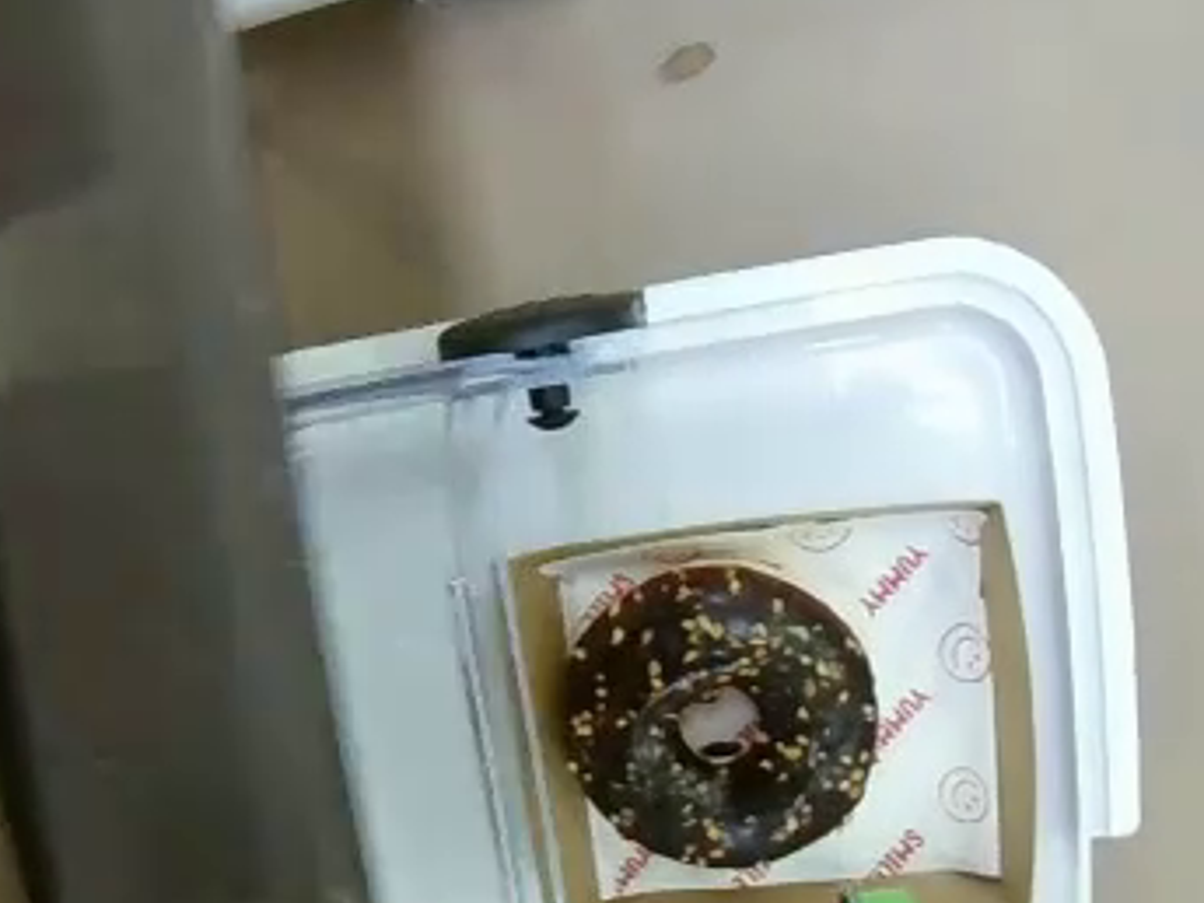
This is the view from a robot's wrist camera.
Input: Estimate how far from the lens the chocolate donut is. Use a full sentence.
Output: From where the picture was taken, the chocolate donut is about 348 millimeters away.
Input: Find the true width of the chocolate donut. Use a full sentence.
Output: To grasp the chocolate donut, the gripper must open about 91 millimeters.
